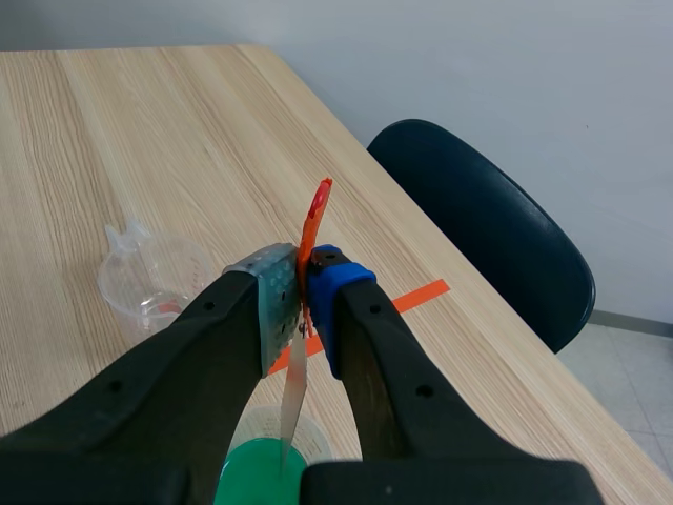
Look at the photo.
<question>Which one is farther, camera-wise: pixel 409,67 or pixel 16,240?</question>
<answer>pixel 409,67</answer>
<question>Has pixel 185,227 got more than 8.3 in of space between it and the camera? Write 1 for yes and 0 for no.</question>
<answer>1</answer>
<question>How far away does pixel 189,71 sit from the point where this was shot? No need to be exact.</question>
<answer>about 29 in</answer>
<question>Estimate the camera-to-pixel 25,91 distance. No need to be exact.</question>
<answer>about 24 in</answer>
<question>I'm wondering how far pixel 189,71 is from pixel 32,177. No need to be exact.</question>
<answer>about 14 in</answer>
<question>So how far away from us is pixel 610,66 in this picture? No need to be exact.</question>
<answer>about 33 in</answer>
